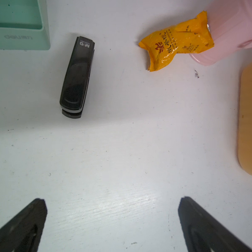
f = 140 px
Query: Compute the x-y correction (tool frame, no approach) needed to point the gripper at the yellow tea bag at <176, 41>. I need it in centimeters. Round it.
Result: right by 10 cm; up by 10 cm
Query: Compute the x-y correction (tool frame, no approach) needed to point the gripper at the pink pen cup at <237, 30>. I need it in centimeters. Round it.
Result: right by 18 cm; up by 11 cm
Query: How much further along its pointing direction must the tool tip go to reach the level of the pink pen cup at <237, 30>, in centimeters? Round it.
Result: around 17 cm
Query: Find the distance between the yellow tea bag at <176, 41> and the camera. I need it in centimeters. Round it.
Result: around 22 cm
